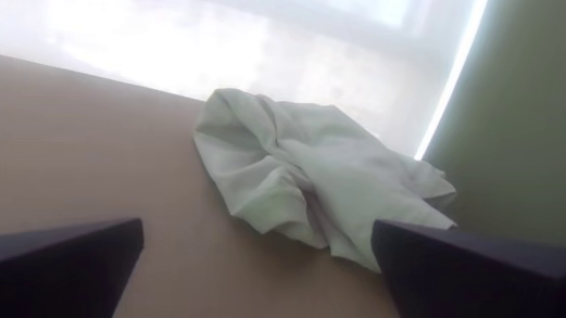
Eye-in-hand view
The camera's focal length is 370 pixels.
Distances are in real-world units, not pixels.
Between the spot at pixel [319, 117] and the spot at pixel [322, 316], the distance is 10.8 in.
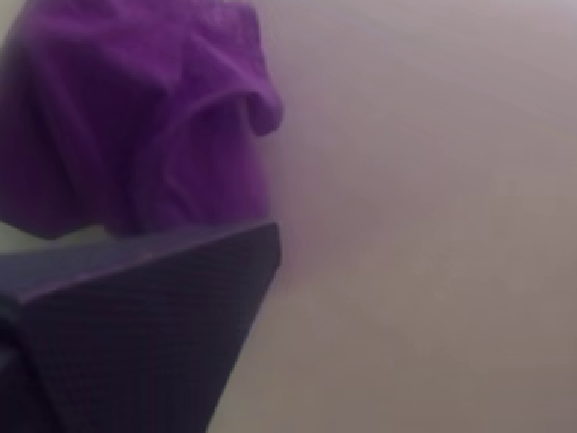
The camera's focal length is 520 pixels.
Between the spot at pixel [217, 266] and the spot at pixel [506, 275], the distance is 12.6 in.
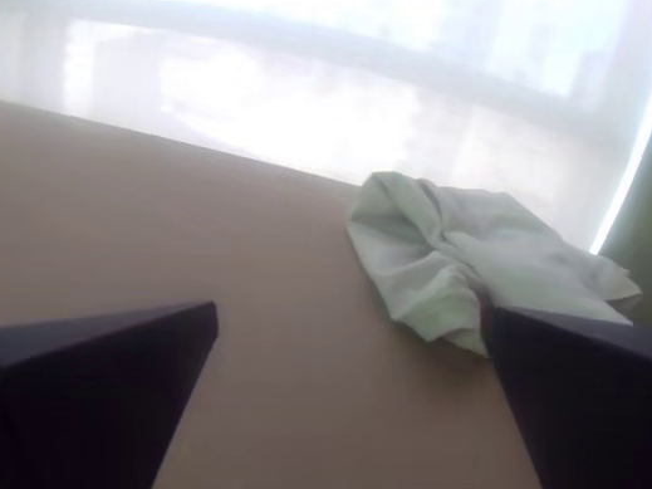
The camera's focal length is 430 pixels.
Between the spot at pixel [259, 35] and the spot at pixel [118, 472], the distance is 29.0 in.
